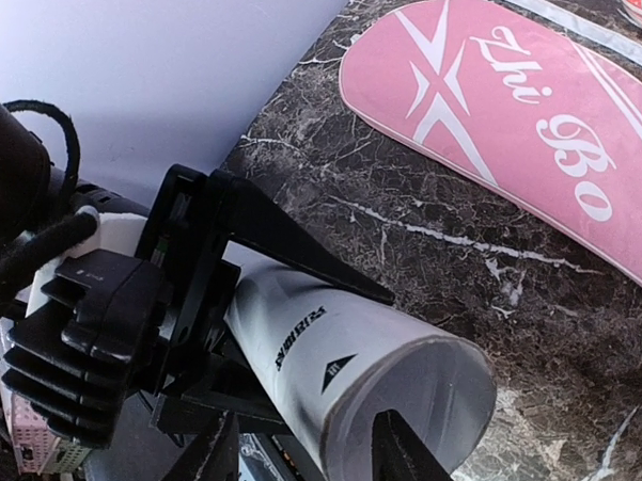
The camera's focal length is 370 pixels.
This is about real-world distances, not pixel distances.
what is distance between the point at x=533, y=50 and the point at x=297, y=382
Tell me briefly.
Answer:
Looks like 0.370 meters.
The point at x=207, y=323 and the point at x=171, y=420: which one is nearer to the camera? Tell me briefly.
Answer:
The point at x=171, y=420, by the look of it.
Can you measure the point at x=171, y=420 to the point at x=207, y=323? Tell me briefly.
Answer:
About 0.053 meters.
